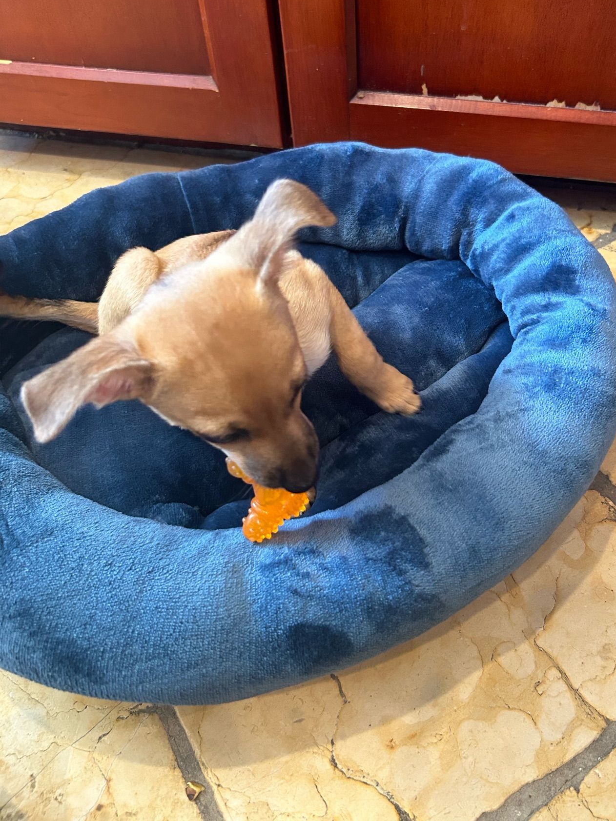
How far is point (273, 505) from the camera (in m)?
0.504
